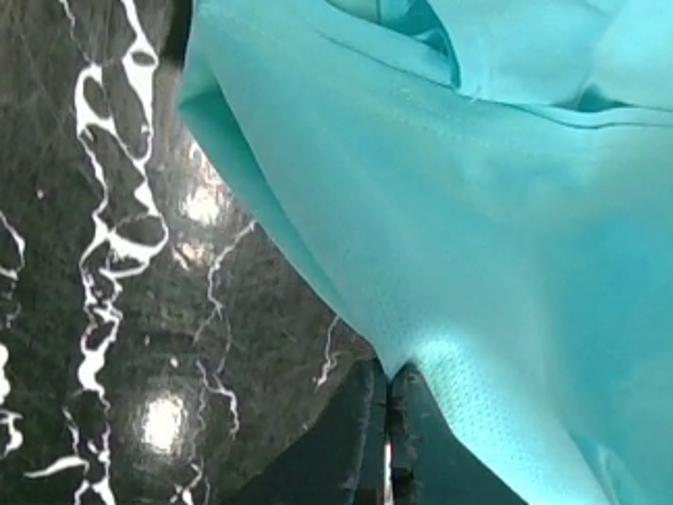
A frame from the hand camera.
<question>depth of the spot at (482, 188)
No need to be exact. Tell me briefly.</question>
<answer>Somewhere near 26 centimetres.</answer>
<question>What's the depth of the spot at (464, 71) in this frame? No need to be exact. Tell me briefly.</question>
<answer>I'd estimate 27 centimetres.</answer>
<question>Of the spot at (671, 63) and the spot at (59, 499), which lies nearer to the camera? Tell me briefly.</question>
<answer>Should be the spot at (671, 63).</answer>
